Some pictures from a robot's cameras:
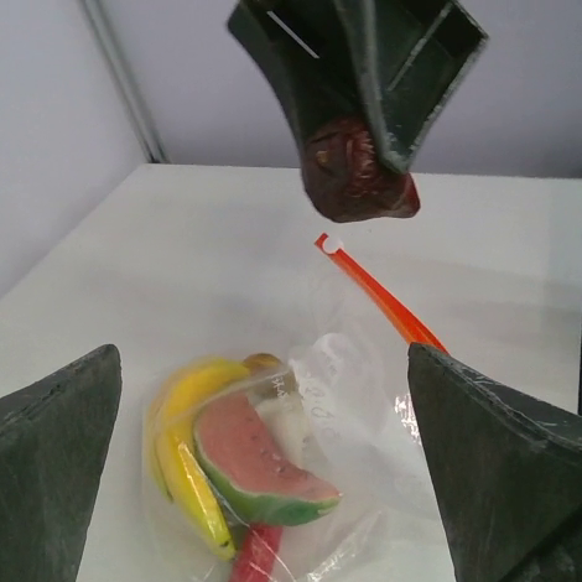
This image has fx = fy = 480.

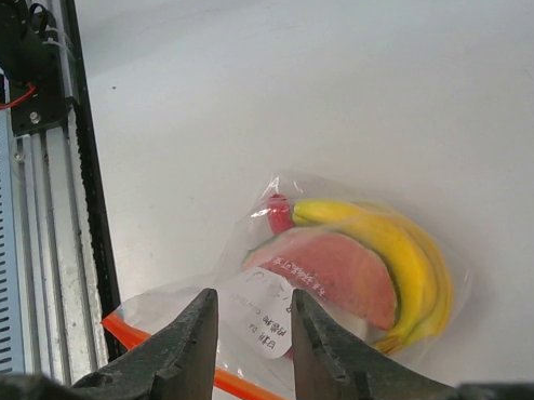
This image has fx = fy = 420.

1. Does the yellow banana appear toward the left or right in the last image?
right
